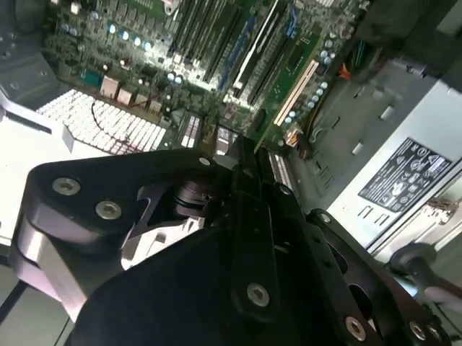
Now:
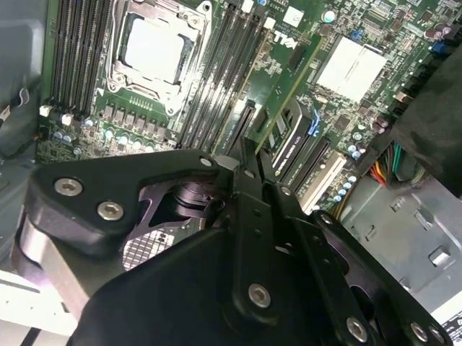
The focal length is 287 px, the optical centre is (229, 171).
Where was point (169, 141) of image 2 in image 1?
[165, 41]
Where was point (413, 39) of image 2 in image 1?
out of view
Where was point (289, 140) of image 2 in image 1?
[269, 17]
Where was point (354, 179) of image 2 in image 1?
[325, 85]
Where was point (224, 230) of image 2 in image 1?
on the gripper
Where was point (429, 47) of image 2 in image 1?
out of view
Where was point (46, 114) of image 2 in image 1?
[56, 2]
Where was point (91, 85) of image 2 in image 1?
out of view
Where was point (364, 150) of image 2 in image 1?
[334, 55]
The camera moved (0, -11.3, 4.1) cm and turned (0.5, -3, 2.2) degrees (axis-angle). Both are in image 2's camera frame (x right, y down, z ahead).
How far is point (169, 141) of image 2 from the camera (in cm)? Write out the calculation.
Same point in image 1: (165, 41)
Lens distortion: small
Without the rotation = (165, 41) rotated by (-0.5, 3, -2.2) degrees = (176, 48)
Shift in y = 48 - 141 = -93 px
Pixels from centre = 48 - 171 = -123 px
Depth = (focal length * move down - pixels from centre * move ahead) / shift = (287 * (-11.3) - (-123) * 4.1) / (-93) = (-3243.1 - (-504.3)) / (-93) = -2738.8 / (-93) = 29.4 cm
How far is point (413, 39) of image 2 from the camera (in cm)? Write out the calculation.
Same point in image 1: out of view, so can't triangulate
Depth ≈ 23.3 cm
